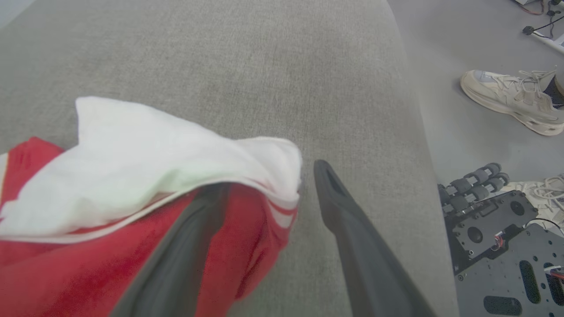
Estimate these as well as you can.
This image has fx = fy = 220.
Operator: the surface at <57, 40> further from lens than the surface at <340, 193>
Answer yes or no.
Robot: Yes
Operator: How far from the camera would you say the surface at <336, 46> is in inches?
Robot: About 8.9 in
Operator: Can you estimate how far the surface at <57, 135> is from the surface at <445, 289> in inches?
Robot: About 10.8 in
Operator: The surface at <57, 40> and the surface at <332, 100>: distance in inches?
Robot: About 10.7 in
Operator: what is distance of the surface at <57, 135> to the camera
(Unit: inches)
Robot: About 5.6 in
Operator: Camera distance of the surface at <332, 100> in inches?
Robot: About 7.4 in
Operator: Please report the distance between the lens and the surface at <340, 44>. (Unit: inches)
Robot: About 9.0 in
